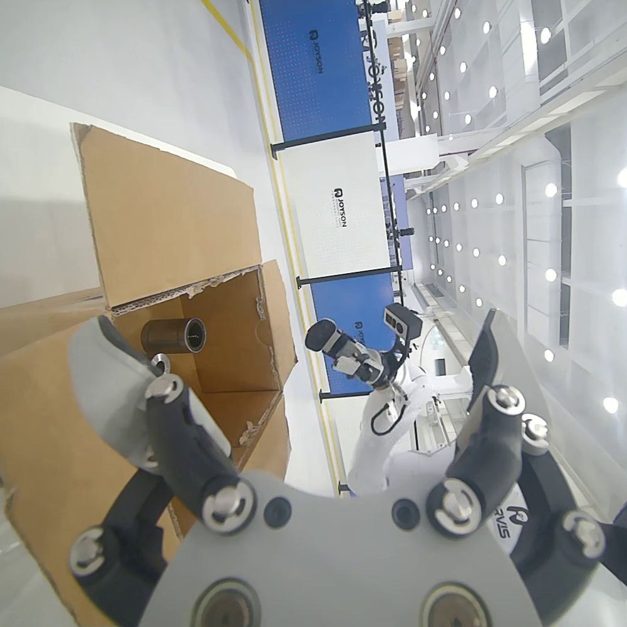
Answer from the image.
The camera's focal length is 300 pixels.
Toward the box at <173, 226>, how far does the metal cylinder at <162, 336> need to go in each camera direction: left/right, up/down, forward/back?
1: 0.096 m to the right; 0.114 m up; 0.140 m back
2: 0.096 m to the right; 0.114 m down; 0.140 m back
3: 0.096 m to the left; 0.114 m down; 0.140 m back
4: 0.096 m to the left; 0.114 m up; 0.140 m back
1
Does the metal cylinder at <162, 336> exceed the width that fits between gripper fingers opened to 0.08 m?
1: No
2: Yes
1
